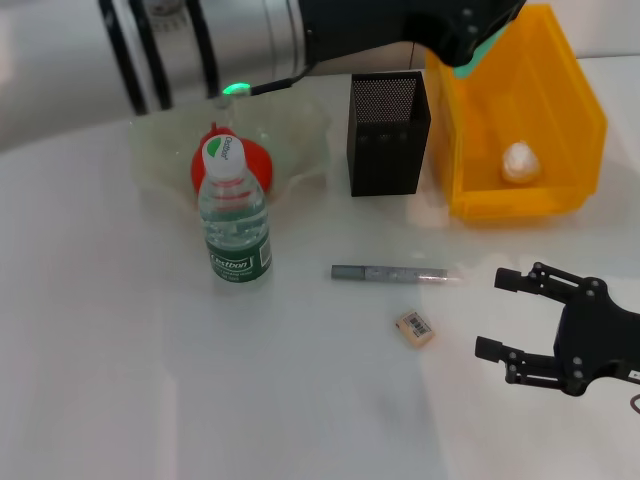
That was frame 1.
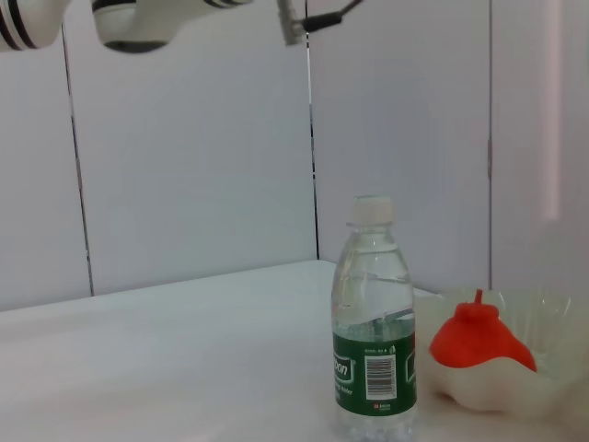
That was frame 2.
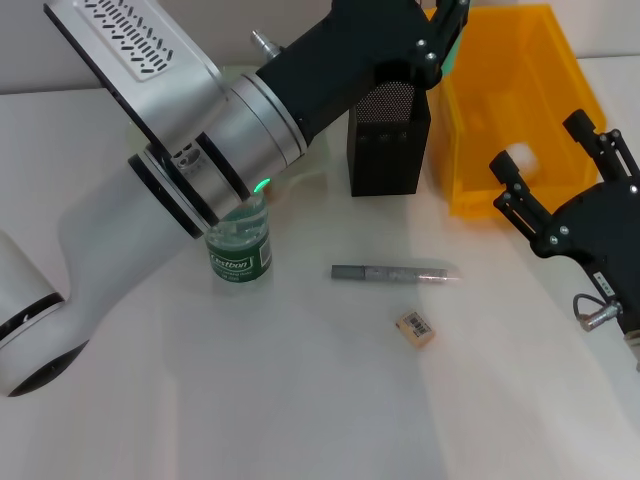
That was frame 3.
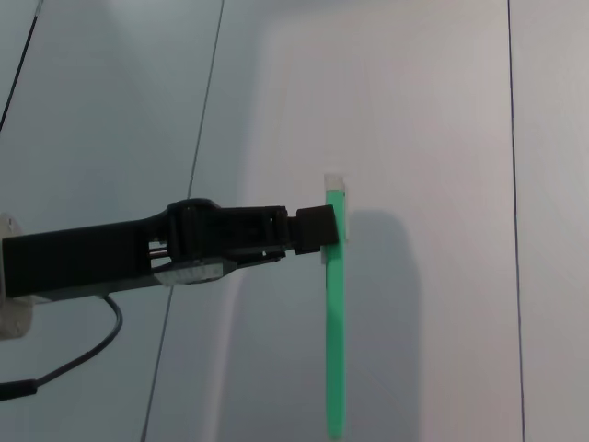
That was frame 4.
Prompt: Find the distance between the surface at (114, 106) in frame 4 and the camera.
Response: ~75.9 cm

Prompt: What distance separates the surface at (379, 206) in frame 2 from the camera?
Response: ~38.1 cm

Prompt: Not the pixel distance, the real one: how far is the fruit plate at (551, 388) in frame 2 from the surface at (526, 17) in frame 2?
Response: ~41.3 cm

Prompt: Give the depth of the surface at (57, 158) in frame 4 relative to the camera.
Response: ~76.8 cm

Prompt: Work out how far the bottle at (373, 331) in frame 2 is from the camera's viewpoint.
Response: ~38.0 cm

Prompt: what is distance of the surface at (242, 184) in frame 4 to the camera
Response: ~65.9 cm

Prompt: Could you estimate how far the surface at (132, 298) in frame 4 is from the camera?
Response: ~69.4 cm

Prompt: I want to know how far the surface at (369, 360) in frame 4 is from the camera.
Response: ~54.7 cm

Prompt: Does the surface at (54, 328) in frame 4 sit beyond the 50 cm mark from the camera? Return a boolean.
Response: True

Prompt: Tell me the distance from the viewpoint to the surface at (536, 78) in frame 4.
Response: ~55.9 cm

